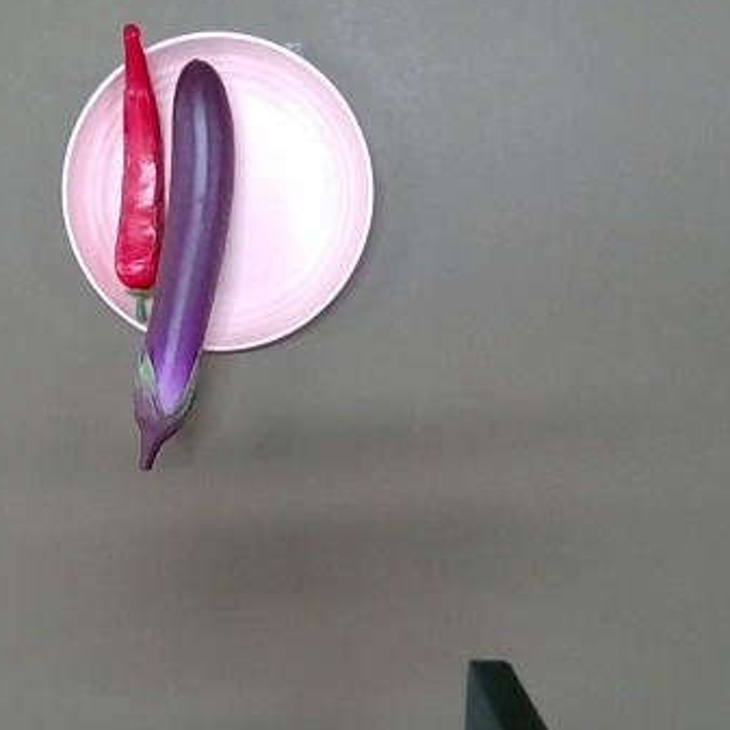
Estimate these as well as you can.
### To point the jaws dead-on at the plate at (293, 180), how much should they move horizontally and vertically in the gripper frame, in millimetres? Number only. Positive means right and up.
21, 144

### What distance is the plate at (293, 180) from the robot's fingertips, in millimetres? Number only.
416

